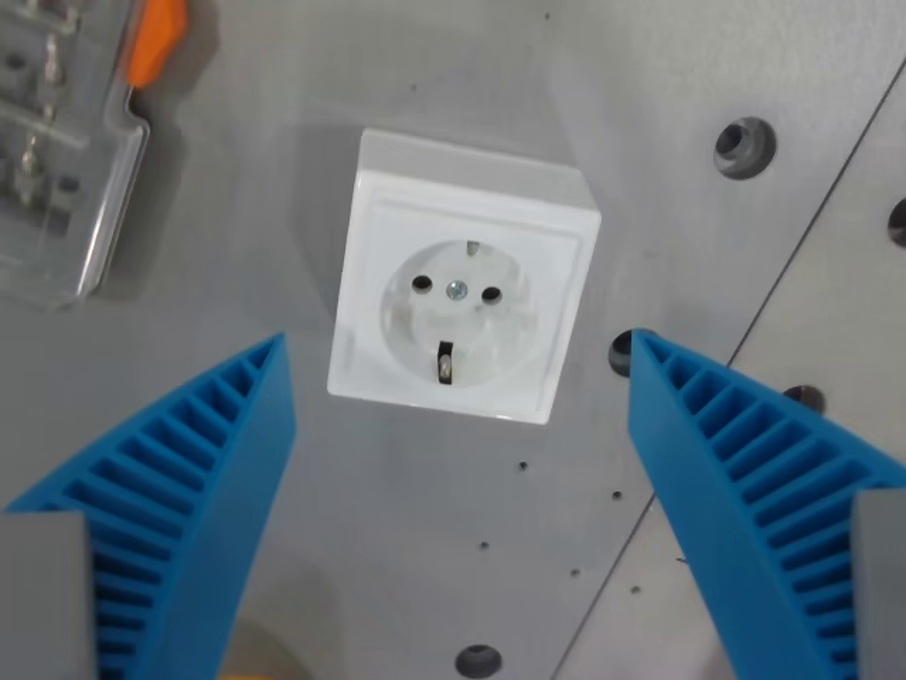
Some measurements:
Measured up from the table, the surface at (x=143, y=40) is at 17 millimeters.
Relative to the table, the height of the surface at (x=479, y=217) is 50 millimeters.
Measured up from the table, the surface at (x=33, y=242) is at 20 millimeters.
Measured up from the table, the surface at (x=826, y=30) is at 0 millimeters.
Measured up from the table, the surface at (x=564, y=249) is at 51 millimeters.
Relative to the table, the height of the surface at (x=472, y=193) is 47 millimeters.
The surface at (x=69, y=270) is 21 millimeters above the table.
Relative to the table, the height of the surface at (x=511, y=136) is 0 millimeters.
